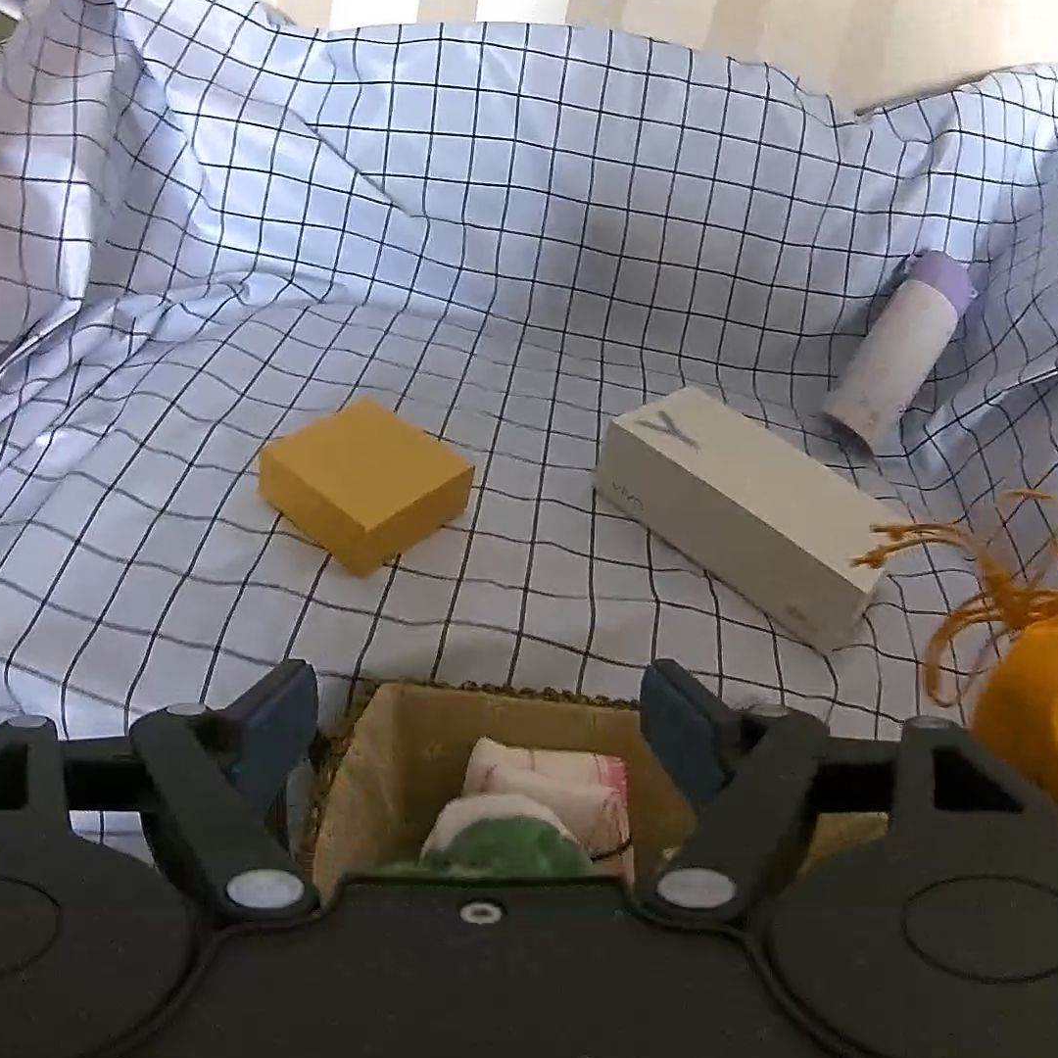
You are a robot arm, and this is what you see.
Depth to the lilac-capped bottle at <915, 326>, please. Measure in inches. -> 19.6 inches
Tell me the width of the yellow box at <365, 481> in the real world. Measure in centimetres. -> 9.0 centimetres
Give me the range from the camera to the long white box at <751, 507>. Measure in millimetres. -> 370 millimetres
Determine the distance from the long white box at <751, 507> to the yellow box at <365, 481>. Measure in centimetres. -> 20.2 centimetres
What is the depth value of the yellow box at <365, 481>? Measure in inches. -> 14.6 inches
